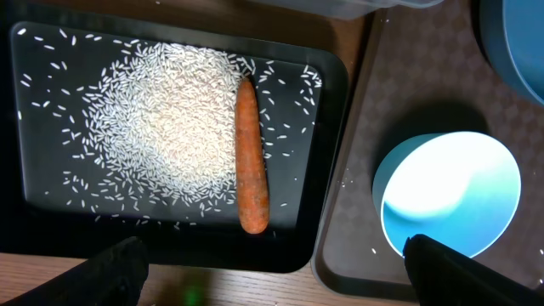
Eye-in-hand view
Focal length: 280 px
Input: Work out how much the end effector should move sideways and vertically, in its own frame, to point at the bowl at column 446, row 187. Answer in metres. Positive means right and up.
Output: (0.169, -0.076)
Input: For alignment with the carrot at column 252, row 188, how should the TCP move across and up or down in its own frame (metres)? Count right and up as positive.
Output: (-0.018, -0.055)
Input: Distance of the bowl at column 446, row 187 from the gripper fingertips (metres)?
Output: 0.242
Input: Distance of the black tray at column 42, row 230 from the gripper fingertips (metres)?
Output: 0.253
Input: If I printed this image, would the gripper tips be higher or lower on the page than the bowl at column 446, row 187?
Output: lower
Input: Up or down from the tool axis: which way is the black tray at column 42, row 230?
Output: down
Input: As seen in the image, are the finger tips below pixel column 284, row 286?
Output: no
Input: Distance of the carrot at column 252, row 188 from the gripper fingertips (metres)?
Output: 0.137
